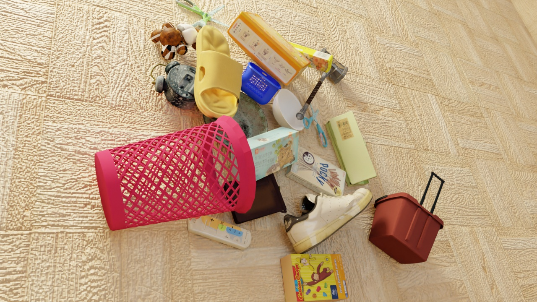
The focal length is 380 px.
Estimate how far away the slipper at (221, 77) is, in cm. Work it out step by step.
Edges: (217, 28), (212, 118)
Actual size across the view ≈ 19.2 cm
Size in the image = √((217 − 212)² + (118 − 28)²) = 90 px
Distance = focal length × actual size / size in the image = 380 × 19.2 / 90 = 81.1 cm
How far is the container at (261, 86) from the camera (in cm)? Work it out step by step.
Edges: (243, 72), (273, 96)
Actual size across the view ≈ 9.2 cm
Size in the image = √((273 − 243)² + (96 − 72)²) = 38 px
Distance = focal length × actual size / size in the image = 380 × 9.2 / 38 = 92.0 cm
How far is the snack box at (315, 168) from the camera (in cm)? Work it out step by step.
Edges: (289, 166), (343, 194)
Actual size across the view ≈ 14.5 cm
Size in the image = √((343 − 289)² + (194 − 166)²) = 61 px
Distance = focal length × actual size / size in the image = 380 × 14.5 / 61 = 90.3 cm
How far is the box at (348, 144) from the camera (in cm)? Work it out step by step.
Edges: (338, 115), (364, 184)
Actual size across the view ≈ 19.1 cm
Size in the image = √((364 − 338)² + (184 − 115)²) = 74 px
Distance = focal length × actual size / size in the image = 380 × 19.1 / 74 = 98.1 cm
